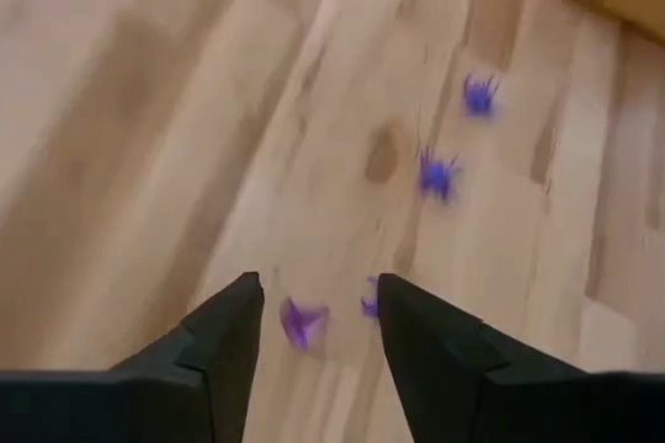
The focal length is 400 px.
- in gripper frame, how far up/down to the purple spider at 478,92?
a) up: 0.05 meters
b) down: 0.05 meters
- a)
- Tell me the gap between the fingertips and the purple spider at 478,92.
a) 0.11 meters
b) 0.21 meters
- b)
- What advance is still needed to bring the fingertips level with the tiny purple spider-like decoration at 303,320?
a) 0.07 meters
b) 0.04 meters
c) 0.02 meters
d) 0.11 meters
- a)
